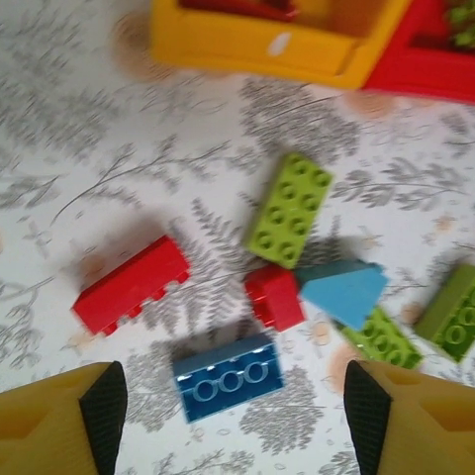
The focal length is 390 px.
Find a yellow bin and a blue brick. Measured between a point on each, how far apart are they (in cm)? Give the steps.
Yellow bin: at (333, 45), depth ≈ 20.1 cm
Blue brick: at (217, 380), depth ≈ 22.9 cm
Gap across the image ≈ 19.6 cm
Depth gap = 22.9 - 20.1 = 2.8 cm
Distance = sqrt(gap across the image^2 + depth gap^2) = sqrt(19.6^2 + 2.8^2) = 19.8 cm
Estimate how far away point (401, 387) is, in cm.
7.4
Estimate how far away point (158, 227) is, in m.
0.23
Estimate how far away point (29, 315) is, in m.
0.22
